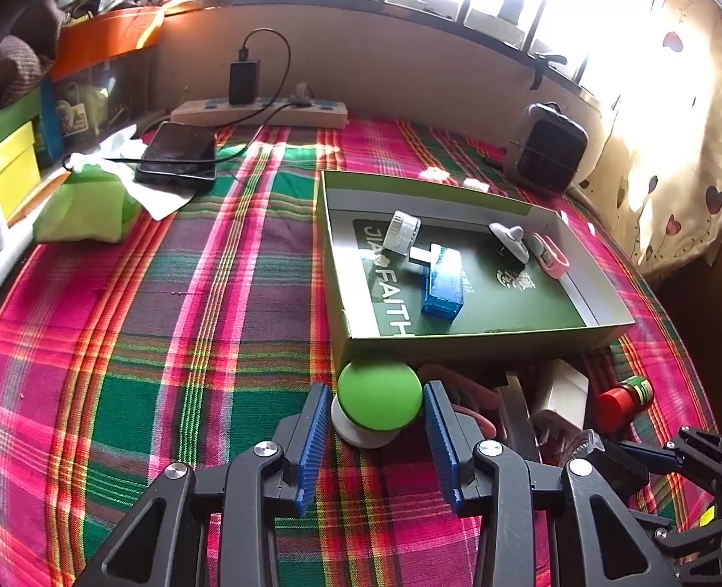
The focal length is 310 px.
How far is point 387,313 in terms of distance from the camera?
0.574 feet

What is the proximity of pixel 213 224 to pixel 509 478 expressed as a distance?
0.227 metres

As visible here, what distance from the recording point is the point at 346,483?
4.41 inches

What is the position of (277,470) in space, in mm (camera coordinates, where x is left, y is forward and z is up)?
(23, 71, -47)

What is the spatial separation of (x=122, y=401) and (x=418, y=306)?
17.4 centimetres

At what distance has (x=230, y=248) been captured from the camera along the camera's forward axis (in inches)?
7.56

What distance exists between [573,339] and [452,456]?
0.144 metres

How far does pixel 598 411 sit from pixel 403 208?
0.214 metres

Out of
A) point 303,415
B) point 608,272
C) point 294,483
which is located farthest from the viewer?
point 608,272

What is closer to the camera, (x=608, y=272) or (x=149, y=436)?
(x=149, y=436)

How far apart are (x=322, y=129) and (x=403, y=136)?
12.7cm

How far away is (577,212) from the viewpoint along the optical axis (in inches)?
16.45

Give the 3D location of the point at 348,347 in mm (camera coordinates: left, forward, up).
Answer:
(5, 121, -21)

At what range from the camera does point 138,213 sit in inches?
7.44

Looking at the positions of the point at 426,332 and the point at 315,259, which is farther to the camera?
the point at 315,259

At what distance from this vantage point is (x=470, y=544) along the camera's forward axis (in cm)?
9.6

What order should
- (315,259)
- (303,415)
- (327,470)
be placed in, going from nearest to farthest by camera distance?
(303,415), (327,470), (315,259)

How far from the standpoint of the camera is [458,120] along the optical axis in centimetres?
49.6

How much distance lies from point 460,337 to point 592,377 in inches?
5.65

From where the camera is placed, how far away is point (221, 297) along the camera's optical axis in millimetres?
163

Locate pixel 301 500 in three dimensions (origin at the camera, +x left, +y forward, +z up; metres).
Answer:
(0.016, 0.063, -0.052)

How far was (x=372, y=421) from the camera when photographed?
104 millimetres

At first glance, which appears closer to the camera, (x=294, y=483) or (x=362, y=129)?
(x=294, y=483)
